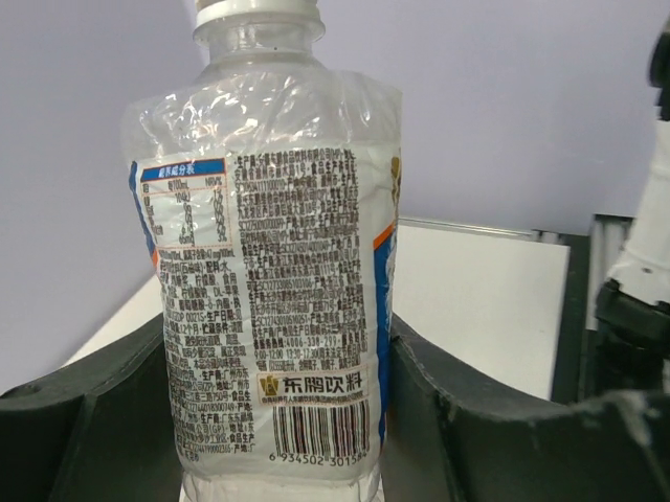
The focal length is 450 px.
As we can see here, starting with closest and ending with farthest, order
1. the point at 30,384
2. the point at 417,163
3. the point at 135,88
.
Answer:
the point at 30,384 → the point at 135,88 → the point at 417,163

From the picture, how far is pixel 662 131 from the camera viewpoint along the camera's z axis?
1.255 ft

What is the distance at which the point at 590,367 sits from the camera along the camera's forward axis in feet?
1.889

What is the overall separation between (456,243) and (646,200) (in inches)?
15.65

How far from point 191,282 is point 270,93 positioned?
1.52 inches

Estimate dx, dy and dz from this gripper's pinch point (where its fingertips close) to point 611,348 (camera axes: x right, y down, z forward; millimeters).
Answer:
(333, 94, 390)

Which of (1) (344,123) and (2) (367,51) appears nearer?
(1) (344,123)

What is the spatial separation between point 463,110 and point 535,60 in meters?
0.126

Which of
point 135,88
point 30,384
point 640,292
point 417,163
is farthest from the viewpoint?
point 417,163

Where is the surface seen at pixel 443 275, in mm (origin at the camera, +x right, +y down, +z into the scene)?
(174, 40, 749)

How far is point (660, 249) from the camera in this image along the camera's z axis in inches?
16.89

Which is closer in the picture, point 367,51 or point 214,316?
point 214,316

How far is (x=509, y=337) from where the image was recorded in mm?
636

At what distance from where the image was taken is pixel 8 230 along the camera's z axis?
23.86 inches

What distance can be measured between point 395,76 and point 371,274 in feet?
2.482

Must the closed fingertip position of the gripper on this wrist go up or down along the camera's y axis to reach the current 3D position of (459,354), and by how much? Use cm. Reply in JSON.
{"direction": "down", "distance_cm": 12.1}

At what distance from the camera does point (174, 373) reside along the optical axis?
0.300ft

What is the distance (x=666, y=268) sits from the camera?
435 mm

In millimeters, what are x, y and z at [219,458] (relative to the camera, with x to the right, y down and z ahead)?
(-23, 42, 89)

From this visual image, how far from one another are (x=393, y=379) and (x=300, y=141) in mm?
55

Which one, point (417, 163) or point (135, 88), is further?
point (417, 163)

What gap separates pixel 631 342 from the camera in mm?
504

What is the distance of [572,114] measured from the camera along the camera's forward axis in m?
0.705

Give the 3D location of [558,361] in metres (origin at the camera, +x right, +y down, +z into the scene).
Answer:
(0.285, 0.141, 0.597)

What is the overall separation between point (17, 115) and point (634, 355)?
82.9 centimetres

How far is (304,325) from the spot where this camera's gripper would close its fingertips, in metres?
0.064

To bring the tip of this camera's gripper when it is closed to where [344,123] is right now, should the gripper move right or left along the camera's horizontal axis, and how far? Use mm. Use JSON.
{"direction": "right", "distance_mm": 18}
